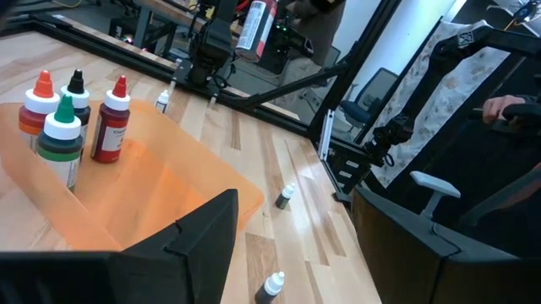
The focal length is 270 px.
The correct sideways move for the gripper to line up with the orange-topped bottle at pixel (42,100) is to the left.
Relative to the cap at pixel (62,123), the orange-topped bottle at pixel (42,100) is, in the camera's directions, 1.2 inches left, 1.0 inches up and 0.5 inches forward.
